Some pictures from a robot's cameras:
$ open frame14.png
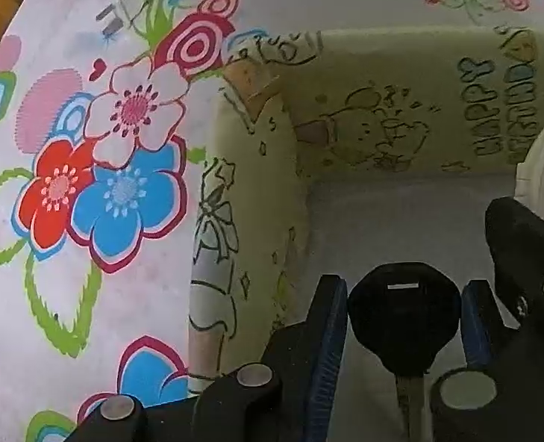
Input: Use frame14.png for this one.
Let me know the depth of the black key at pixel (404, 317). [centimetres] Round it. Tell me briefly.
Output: Around 12 cm.
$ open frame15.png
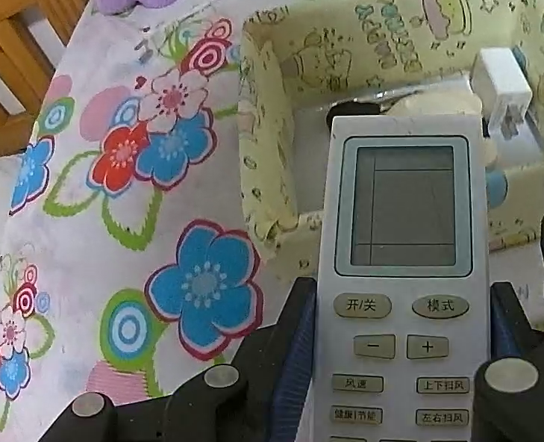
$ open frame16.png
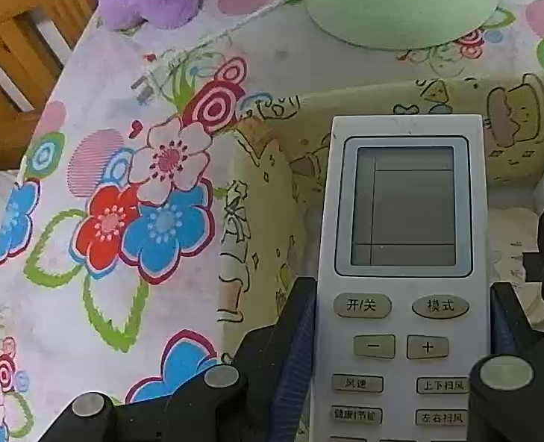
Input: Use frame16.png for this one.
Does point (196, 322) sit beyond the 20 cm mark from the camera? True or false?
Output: true
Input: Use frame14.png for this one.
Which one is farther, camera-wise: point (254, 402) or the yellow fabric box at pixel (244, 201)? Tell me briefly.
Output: The yellow fabric box at pixel (244, 201) sits farther back.
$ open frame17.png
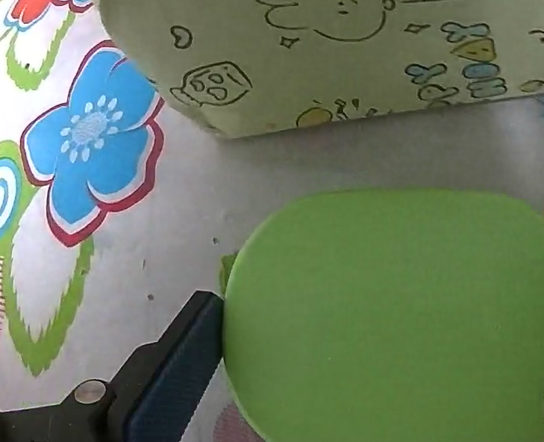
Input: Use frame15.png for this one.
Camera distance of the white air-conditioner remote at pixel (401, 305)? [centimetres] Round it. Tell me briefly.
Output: 11 cm from the camera.
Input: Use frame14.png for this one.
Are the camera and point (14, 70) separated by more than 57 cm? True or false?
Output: false
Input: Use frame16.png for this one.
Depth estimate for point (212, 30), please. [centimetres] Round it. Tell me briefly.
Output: 40 cm from the camera.
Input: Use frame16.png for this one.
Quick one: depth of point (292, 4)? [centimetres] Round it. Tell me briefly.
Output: Approximately 38 cm.
